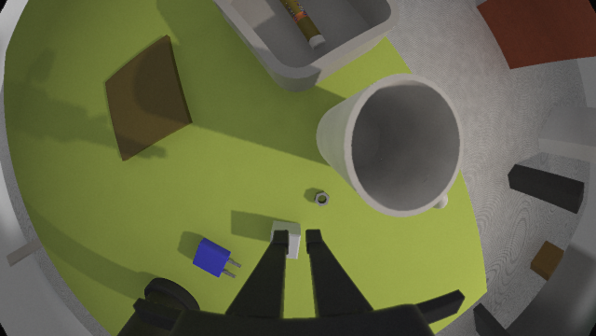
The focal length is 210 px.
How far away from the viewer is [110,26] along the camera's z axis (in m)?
0.159

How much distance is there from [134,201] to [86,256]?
238 millimetres

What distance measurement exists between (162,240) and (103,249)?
6.17 inches

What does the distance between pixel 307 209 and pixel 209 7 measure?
243mm

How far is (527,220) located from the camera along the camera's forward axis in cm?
103.0

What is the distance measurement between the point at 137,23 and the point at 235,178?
0.242 meters

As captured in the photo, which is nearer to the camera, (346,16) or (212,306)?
(346,16)

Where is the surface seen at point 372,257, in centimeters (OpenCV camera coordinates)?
(8.6, 10.4, 21.8)

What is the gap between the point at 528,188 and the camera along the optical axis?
0.759m

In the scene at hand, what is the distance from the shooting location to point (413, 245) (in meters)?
0.218

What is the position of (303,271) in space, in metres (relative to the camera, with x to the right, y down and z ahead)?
(0.006, 0.118, 0.220)

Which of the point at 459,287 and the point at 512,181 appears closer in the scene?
the point at 459,287

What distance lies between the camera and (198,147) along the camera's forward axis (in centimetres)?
19.4

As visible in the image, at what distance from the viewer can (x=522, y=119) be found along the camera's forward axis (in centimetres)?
87.2

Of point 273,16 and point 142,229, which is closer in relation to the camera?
point 273,16

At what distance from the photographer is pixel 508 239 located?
1.048 m

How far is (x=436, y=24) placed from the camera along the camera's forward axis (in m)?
0.782

